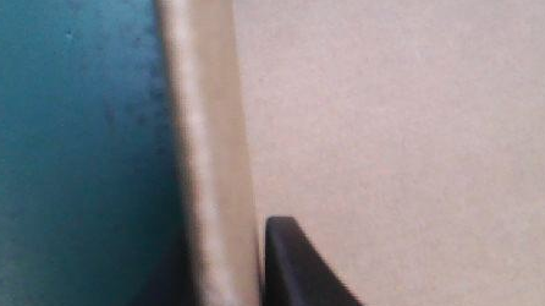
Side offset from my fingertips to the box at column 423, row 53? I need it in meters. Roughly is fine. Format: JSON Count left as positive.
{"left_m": -0.05}
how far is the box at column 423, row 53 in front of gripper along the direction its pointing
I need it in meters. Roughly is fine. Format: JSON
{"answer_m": 0.07}
